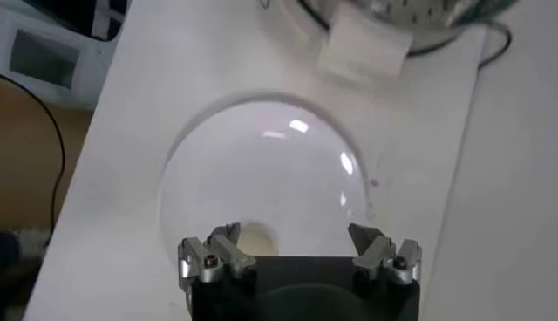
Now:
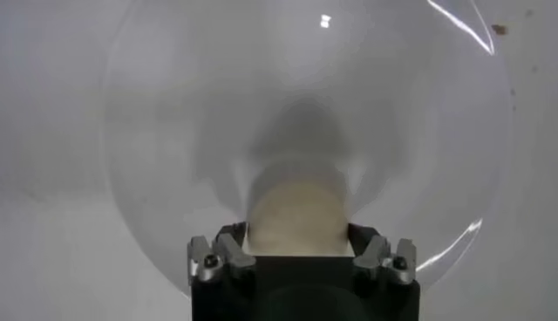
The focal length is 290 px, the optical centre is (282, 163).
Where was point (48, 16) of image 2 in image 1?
[146, 109]
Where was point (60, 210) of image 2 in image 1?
[114, 215]
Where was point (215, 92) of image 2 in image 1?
[223, 176]
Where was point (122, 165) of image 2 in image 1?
[162, 201]
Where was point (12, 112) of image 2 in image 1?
[107, 153]
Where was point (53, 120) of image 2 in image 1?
[128, 164]
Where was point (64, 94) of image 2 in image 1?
[140, 152]
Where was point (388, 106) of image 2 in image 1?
[309, 208]
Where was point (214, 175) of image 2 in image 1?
[209, 219]
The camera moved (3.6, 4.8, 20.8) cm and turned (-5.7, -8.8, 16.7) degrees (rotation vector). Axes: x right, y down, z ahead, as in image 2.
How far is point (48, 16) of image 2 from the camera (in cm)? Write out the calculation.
Match in image 1: (146, 109)
Lens distortion: small
Without the rotation = (146, 109) rotated by (5.7, 8.8, -16.7) degrees = (182, 117)
Shift in x = 182 - 48 = 134 px
Pixels from centre = 182 - 282 = -100 px
Depth = (focal length * move right - pixels from centre * move ahead) / shift = (290 * 3.6 - (-100) * 20.8) / 134 = (1044 - (-2080)) / 134 = 3124 / 134 = 23.3 cm
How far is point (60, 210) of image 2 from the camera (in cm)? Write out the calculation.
Match in image 1: (114, 215)
Lens distortion: small
Without the rotation = (114, 215) rotated by (5.7, 8.8, -16.7) degrees = (187, 219)
Shift in x = 187 - 60 = 127 px
Pixels from centre = 187 - 282 = -95 px
Depth = (focal length * move right - pixels from centre * move ahead) / shift = (290 * 3.6 - (-95) * 20.8) / 127 = (1044 - (-1976)) / 127 = 3020 / 127 = 23.8 cm
